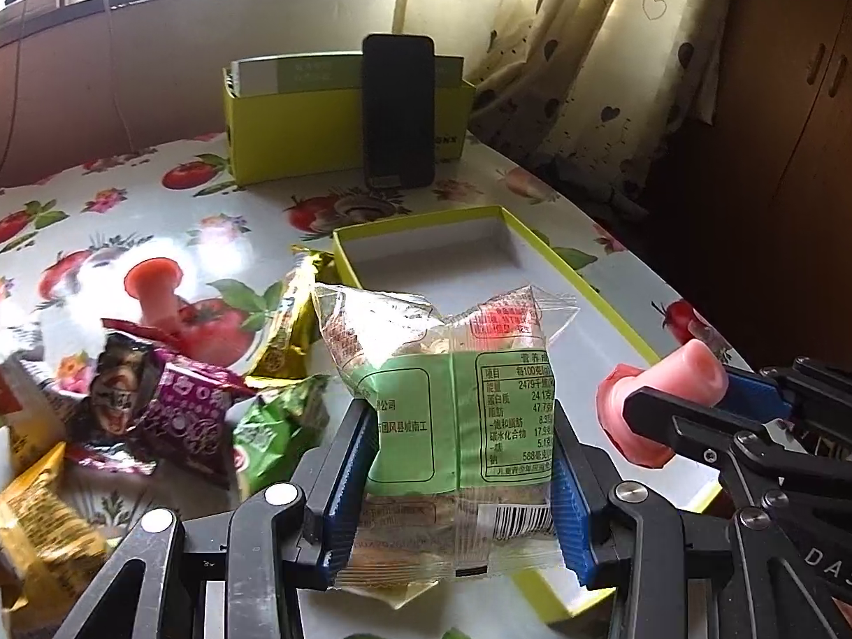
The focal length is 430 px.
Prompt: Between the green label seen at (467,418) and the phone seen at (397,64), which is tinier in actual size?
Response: the green label

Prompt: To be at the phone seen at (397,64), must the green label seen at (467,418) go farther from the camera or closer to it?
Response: farther

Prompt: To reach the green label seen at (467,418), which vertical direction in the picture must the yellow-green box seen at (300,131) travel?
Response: down

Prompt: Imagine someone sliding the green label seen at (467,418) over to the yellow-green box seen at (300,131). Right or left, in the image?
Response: left

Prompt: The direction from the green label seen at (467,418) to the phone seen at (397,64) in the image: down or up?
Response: up

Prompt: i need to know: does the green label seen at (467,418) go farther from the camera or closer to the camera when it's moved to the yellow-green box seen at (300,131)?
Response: farther

